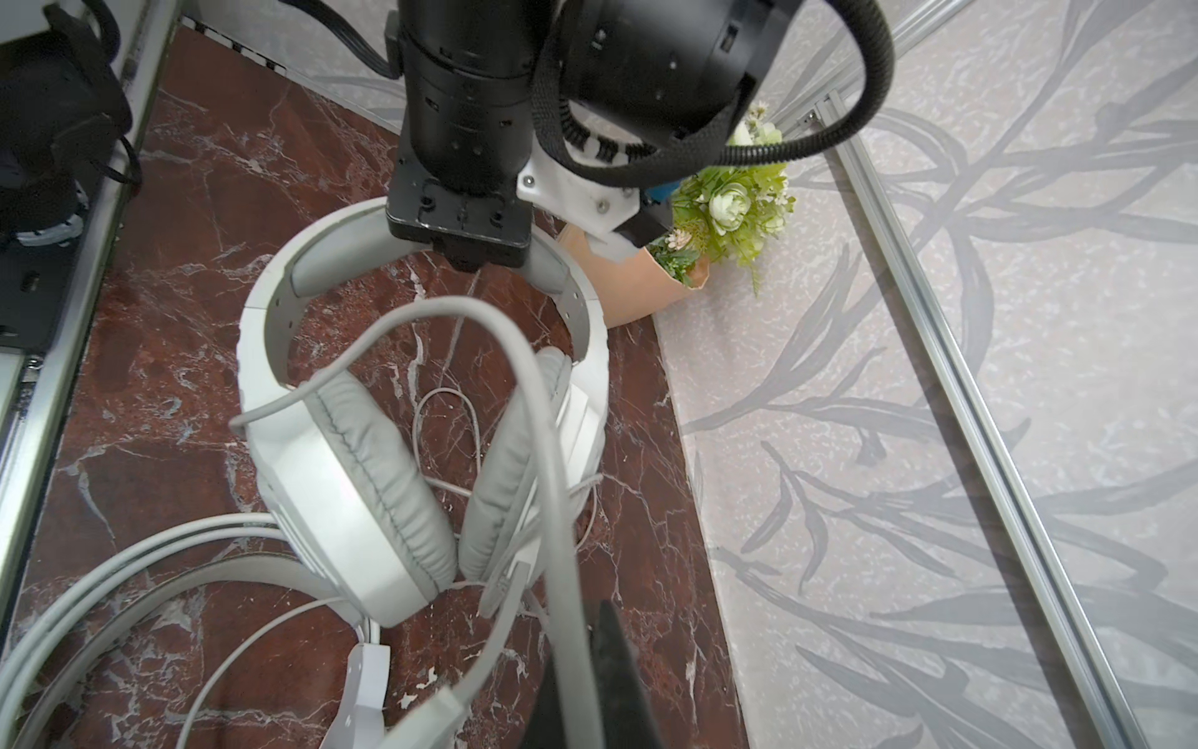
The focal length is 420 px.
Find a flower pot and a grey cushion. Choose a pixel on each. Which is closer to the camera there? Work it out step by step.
Flower pot: pixel (638, 289), depth: about 55.5 cm
Grey cushion: pixel (364, 438), depth: about 16.9 cm
Comparison: 16.9 < 55.5
Closer to the camera: grey cushion
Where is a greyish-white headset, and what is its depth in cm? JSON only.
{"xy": [347, 495], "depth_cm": 15.8}
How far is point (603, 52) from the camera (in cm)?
12.4
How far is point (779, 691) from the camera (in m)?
0.622
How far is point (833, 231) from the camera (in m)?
0.650
